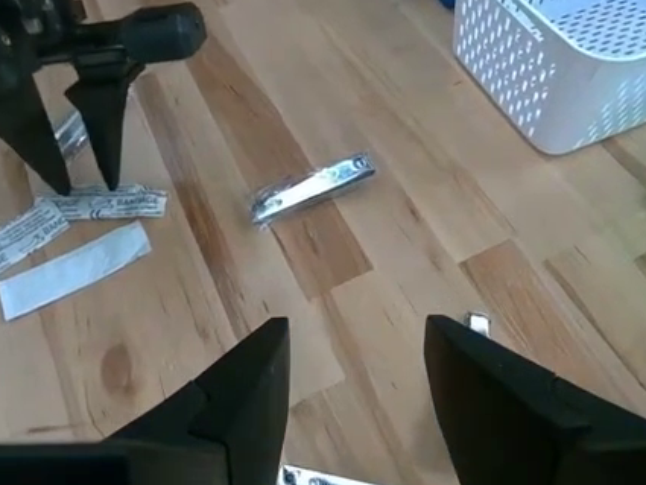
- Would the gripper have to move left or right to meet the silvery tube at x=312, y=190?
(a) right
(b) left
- (b) left
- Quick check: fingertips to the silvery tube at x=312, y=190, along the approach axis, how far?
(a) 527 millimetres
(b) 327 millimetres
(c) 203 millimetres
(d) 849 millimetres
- (c) 203 millimetres
